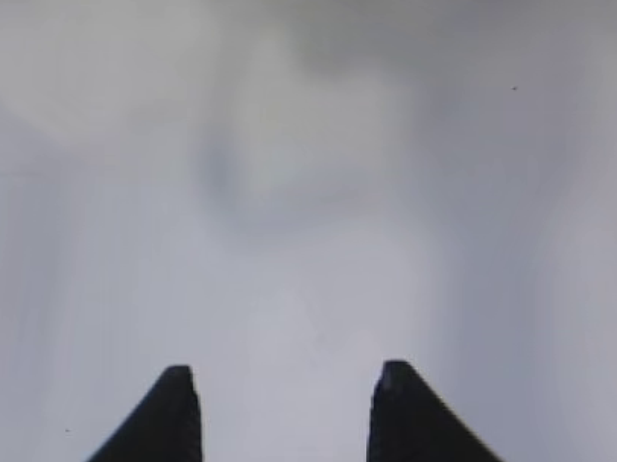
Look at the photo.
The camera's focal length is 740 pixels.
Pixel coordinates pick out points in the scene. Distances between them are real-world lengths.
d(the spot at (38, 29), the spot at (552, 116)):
221mm
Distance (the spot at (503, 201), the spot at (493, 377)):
76mm
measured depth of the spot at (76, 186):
328mm
